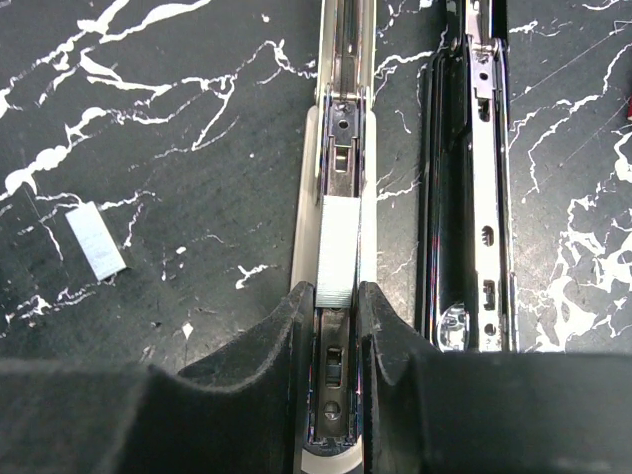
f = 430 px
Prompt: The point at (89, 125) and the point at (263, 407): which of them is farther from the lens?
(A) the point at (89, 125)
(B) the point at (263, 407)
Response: A

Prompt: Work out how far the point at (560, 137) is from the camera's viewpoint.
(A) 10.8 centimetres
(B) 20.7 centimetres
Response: B

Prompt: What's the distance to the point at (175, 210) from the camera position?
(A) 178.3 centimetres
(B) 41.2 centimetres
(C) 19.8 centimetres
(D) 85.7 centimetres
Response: C

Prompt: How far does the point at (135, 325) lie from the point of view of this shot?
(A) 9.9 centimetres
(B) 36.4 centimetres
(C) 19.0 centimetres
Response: C

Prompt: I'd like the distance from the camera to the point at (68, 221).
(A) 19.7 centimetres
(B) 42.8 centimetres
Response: A

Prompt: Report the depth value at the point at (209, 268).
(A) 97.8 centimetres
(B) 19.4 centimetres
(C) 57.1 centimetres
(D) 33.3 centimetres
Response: B

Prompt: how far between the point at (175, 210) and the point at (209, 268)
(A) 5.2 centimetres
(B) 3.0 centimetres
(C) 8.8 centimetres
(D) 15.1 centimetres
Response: B

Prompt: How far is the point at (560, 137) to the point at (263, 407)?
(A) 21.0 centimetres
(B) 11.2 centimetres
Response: A

